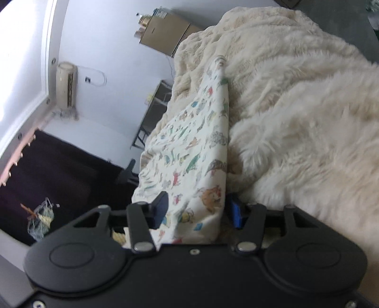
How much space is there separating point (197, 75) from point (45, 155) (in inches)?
107.33

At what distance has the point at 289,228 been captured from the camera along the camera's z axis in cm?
6.6

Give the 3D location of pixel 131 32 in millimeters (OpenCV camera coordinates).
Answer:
(-765, -1449, 1609)

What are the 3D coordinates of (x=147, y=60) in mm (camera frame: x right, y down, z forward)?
(-599, -1172, 1901)

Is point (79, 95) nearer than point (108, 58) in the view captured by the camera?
No

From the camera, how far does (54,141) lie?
2.154m

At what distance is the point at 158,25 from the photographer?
1.221 metres

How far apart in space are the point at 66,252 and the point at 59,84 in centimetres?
310.0

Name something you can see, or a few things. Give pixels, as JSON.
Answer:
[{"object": "fluffy blanket", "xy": [308, 106]}]

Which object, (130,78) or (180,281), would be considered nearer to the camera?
(180,281)

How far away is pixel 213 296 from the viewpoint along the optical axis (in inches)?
1.59

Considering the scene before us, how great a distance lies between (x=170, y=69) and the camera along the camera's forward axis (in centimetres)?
197.0

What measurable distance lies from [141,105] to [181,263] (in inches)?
103.03

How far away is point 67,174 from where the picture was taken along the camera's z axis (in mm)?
1983

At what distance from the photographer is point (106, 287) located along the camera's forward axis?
0.130ft

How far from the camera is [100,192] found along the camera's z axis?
83.17 inches

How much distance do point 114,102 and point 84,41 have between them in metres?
1.091

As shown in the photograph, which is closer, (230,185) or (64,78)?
(230,185)
